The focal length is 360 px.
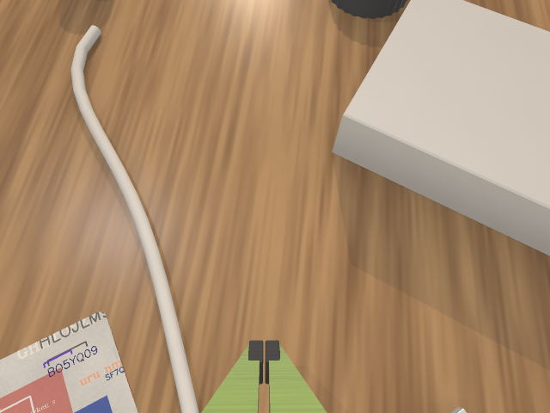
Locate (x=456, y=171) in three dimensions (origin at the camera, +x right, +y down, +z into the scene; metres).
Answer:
(0.081, -0.015, 0.159)

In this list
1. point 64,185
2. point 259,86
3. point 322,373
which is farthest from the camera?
point 259,86

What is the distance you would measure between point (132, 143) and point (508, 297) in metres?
0.207

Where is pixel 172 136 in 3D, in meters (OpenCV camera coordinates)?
(-0.058, -0.039, 0.201)

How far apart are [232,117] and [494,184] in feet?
0.447

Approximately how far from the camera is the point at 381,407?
0.152m

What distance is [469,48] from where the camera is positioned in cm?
18.1

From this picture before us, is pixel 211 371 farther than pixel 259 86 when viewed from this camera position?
No

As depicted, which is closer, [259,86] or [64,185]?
[64,185]

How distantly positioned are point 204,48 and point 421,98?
0.136 meters

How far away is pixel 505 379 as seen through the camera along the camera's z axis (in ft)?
0.512

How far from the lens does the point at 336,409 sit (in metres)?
0.151

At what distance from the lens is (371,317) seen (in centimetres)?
16.5

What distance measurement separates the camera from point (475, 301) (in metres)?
0.168

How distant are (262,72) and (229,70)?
21 millimetres

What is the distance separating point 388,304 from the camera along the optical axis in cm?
16.8

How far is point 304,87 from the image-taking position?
215 millimetres
